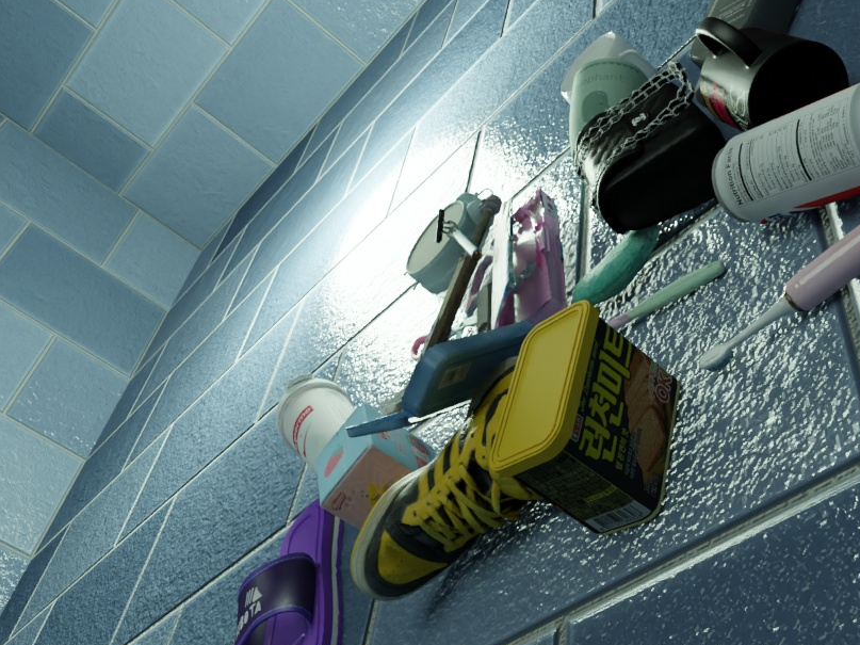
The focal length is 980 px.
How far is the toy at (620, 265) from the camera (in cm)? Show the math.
Opposite edges: (580, 300), (656, 225)
Physical size across the view: about 9.6 cm
Apparent size = sqrt((656 - 580)^2 + (300 - 225)^2) = 107 px
Distance from the camera = focal length * physical size / apparent size = 980 * 9.6 / 107 = 87.9 cm
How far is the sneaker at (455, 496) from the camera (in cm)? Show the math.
Opposite edges: (512, 364), (363, 592)
Physical size across the view: about 21.3 cm
Apparent size = sqrt((512 - 363)^2 + (592 - 364)^2) = 272 px
Distance from the camera = focal length * physical size / apparent size = 980 * 21.3 / 272 = 76.7 cm
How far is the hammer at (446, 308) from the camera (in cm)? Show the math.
Opposite edges: (484, 196), (398, 411)
Physical size across the view: about 26.1 cm
Apparent size = sqrt((484 - 398)^2 + (411 - 196)^2) = 232 px
Distance from the camera = focal length * physical size / apparent size = 980 * 26.1 / 232 = 110.2 cm
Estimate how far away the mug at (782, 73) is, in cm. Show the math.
Opposite edges: (696, 39), (848, 75)
Physical size across the view: about 12.4 cm
Apparent size = sqrt((848 - 696)^2 + (75 - 39)^2) = 156 px
Distance from the camera = focal length * physical size / apparent size = 980 * 12.4 / 156 = 77.9 cm
